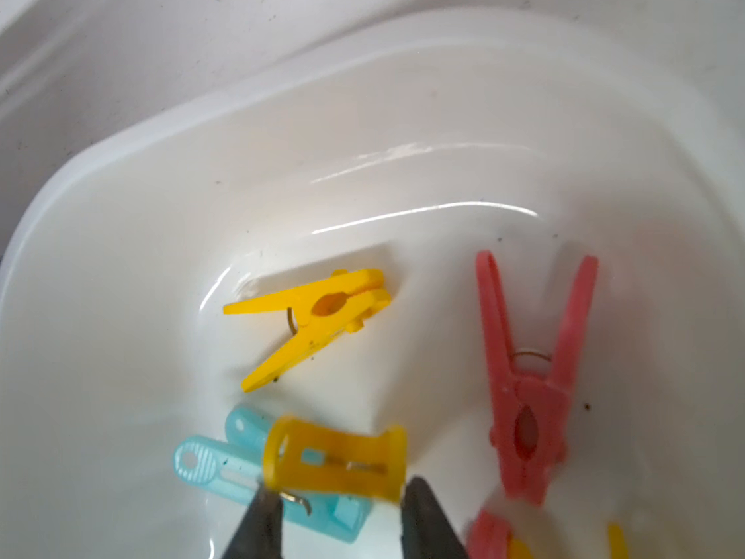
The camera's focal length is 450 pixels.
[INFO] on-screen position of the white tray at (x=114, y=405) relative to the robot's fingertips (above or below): Above.
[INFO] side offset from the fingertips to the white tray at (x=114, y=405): 6.9 cm left.
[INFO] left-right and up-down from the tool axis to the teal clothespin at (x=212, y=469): 3.6 cm left, 2.1 cm down.
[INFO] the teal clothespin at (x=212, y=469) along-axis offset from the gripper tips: 2.3 cm.
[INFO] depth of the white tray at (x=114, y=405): 13.6 cm.
